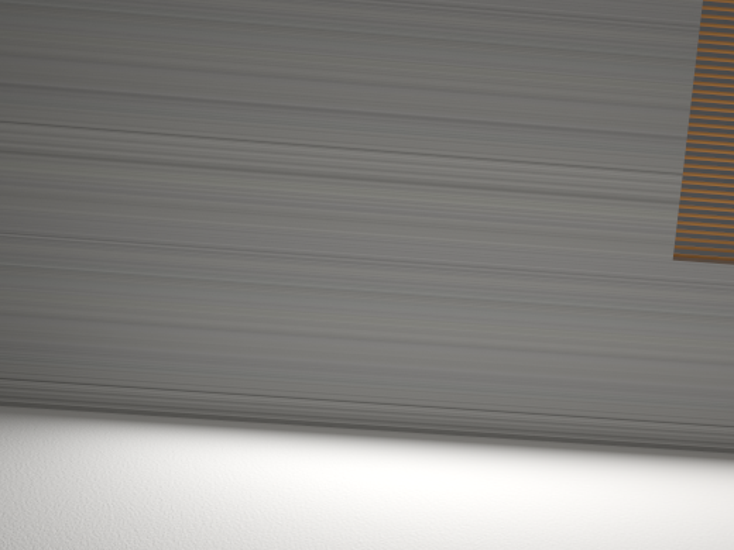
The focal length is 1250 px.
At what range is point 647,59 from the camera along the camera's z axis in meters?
4.29

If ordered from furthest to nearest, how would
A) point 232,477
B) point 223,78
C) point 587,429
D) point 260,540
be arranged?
point 587,429, point 223,78, point 232,477, point 260,540

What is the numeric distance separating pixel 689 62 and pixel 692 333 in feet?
3.06

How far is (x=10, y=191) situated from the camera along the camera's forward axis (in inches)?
160

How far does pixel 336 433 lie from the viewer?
14.0ft

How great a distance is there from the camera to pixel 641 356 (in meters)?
4.44

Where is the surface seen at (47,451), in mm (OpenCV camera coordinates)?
(-964, 535, 3717)

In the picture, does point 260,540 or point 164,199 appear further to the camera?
point 164,199

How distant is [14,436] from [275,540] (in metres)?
1.09

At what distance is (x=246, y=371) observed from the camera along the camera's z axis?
426cm

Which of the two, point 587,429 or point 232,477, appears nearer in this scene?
point 232,477

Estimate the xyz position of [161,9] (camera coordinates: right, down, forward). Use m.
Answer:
(-0.68, -0.88, 4.04)

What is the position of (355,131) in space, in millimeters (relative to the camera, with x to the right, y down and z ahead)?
(-42, -482, 4191)

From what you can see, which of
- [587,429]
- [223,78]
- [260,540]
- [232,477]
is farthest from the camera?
[587,429]

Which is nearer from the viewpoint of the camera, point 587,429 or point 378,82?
point 378,82

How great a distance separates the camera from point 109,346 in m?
4.19

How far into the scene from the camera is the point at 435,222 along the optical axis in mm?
4275

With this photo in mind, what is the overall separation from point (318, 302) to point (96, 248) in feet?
2.53

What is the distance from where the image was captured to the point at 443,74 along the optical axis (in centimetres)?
420

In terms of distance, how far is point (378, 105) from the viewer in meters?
4.19

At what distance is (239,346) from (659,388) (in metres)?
1.47

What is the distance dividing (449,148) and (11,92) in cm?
147

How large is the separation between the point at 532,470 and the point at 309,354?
2.72 ft
